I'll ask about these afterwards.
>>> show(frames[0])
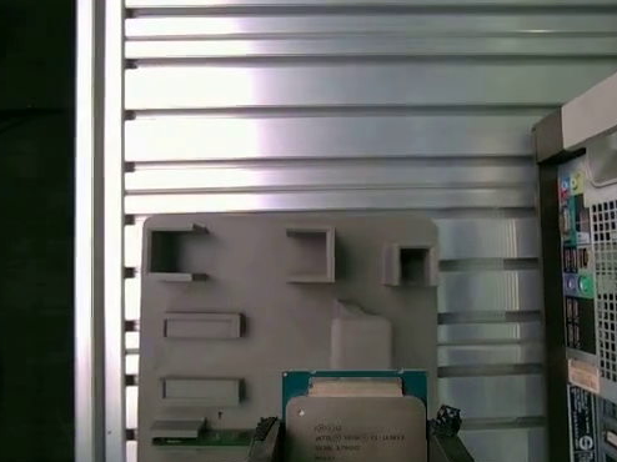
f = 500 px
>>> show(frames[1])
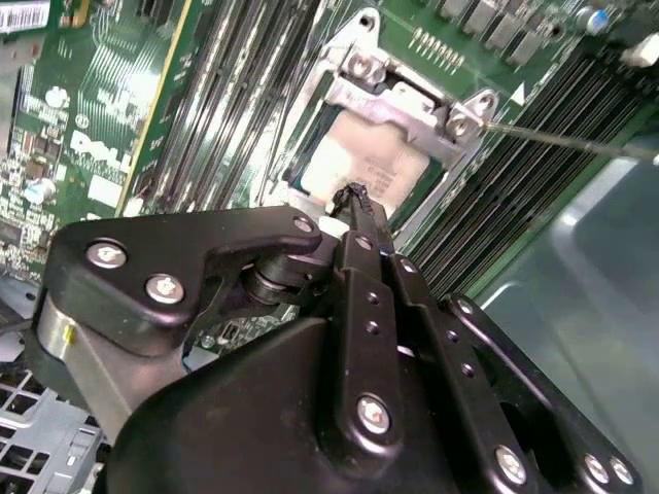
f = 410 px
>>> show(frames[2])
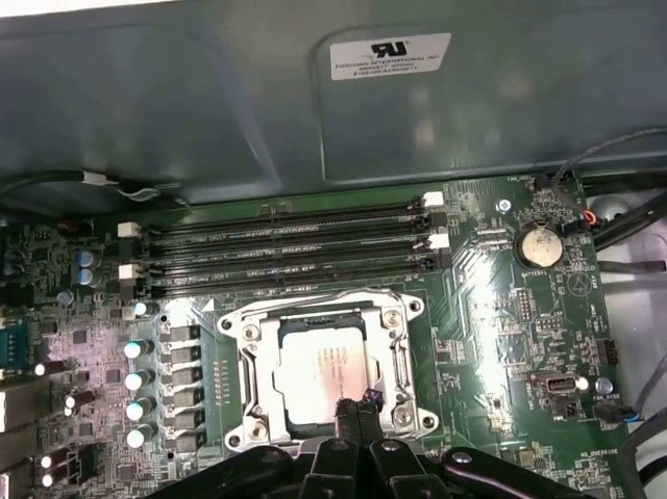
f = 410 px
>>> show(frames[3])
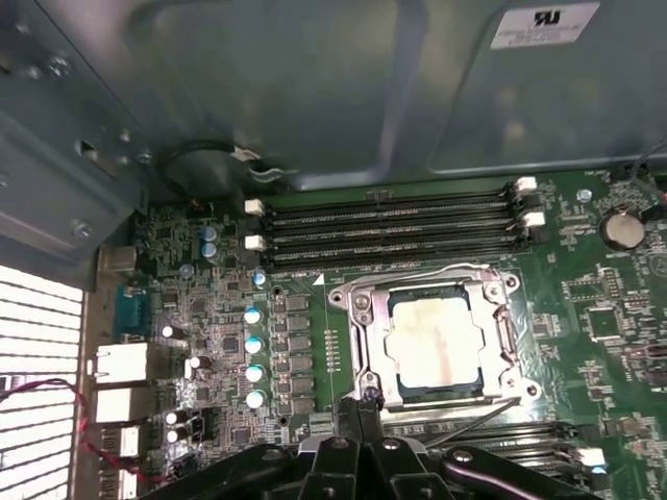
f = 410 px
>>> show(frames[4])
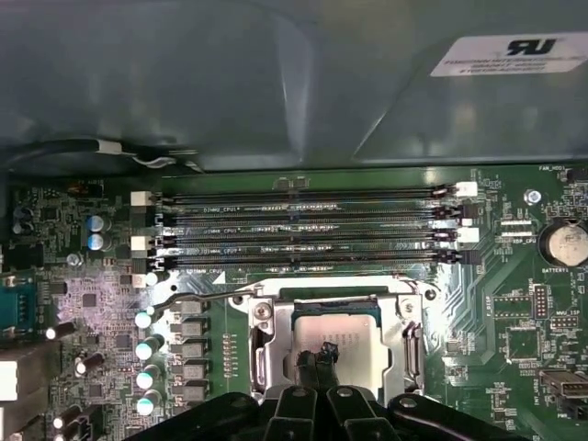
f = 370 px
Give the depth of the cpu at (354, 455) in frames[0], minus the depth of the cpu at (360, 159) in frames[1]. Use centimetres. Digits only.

-2.4

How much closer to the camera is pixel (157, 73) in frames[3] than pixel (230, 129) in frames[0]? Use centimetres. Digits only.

23.4

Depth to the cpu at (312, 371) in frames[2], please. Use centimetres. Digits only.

19.9

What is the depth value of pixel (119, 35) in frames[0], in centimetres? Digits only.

38.6

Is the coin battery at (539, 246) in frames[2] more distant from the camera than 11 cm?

yes

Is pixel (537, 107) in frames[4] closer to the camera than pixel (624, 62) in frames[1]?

yes

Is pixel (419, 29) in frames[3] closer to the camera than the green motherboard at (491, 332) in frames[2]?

yes

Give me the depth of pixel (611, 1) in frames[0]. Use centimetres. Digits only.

38.1

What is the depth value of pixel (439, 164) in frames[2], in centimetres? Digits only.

20.0

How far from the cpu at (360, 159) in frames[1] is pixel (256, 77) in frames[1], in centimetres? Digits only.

5.2

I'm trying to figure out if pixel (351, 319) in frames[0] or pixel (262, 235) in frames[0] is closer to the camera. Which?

pixel (351, 319) in frames[0]

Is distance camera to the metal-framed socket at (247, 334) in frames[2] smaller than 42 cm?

yes

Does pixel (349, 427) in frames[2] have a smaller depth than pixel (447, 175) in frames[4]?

yes

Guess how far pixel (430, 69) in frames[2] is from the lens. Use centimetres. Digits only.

11.6

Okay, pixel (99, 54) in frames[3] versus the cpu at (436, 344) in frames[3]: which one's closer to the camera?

pixel (99, 54) in frames[3]

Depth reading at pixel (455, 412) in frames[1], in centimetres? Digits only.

7.4

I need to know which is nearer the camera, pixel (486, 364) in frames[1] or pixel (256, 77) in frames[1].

pixel (486, 364) in frames[1]

